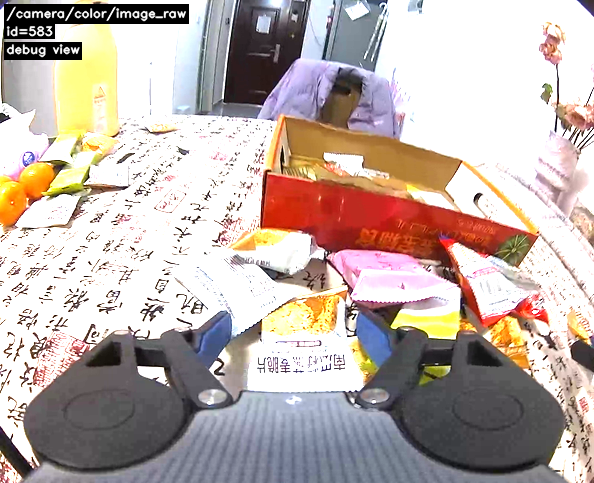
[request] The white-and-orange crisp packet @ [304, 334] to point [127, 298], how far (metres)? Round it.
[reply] 0.13m
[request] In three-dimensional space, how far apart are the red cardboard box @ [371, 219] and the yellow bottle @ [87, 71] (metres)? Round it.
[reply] 0.53m
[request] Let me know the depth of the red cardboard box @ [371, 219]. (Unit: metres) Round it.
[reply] 0.23m
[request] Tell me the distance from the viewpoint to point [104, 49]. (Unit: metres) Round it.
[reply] 0.31m
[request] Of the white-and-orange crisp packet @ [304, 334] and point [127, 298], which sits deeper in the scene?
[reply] point [127, 298]
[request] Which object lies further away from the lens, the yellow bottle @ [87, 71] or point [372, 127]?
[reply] point [372, 127]
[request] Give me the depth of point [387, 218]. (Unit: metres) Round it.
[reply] 0.23m
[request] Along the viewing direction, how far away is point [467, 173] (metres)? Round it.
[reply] 0.40m
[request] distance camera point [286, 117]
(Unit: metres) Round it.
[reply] 0.39m
